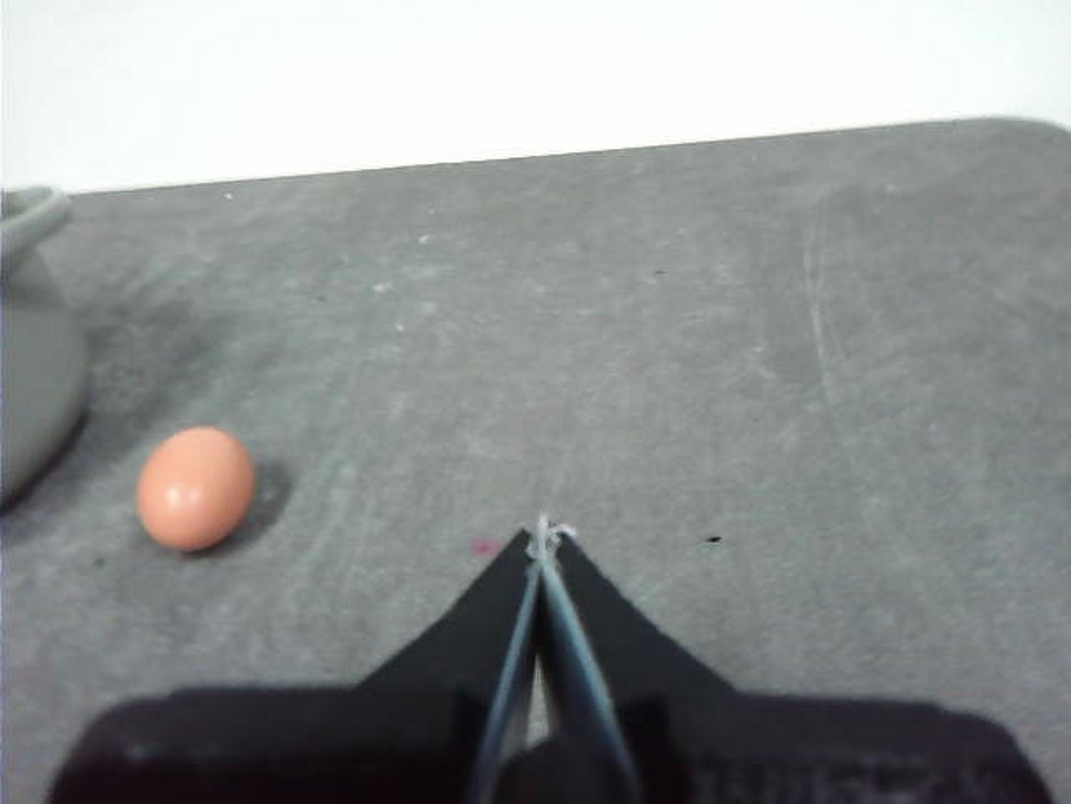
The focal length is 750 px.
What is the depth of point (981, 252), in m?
0.468
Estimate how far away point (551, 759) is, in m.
0.082
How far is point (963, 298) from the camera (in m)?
0.422
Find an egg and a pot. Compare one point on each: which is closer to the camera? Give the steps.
Egg: pixel (194, 486), depth ≈ 29.0 cm
Pot: pixel (30, 352), depth ≈ 32.6 cm
Comparison: 29.0 < 32.6
Answer: egg
